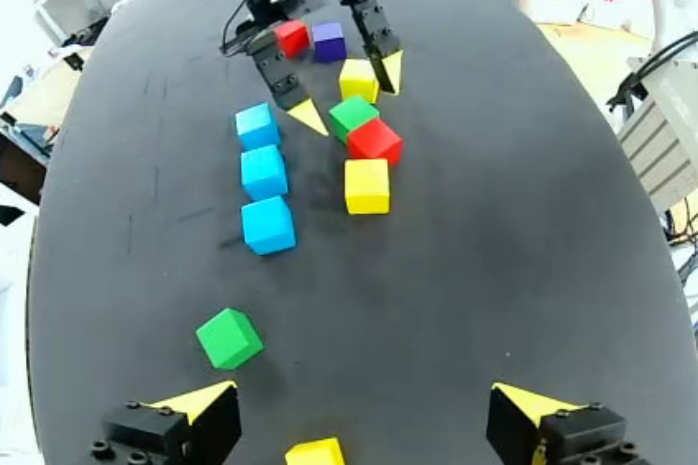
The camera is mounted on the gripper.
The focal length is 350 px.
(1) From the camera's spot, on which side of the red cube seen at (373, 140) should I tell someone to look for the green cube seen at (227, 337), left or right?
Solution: Left.
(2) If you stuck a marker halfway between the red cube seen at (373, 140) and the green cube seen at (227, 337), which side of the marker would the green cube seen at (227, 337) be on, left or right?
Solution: Left.
